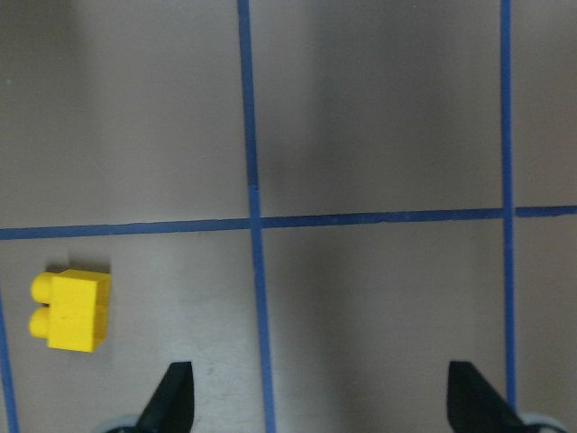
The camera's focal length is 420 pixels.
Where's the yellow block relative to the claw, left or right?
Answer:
left
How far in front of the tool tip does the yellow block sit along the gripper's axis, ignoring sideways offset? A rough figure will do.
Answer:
~19 centimeters
